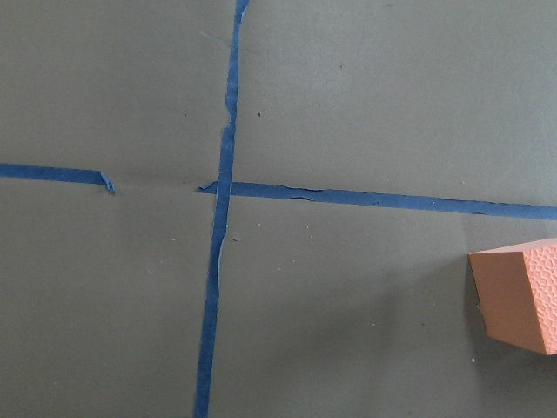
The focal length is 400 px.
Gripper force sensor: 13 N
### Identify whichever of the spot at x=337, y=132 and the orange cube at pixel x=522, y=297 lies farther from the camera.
Looks like the spot at x=337, y=132.

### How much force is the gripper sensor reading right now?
13 N

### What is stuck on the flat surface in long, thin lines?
Strips of blue tape

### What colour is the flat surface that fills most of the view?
The surface is grey.

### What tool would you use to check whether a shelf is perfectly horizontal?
A spirit level

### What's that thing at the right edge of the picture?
An orange-pink block

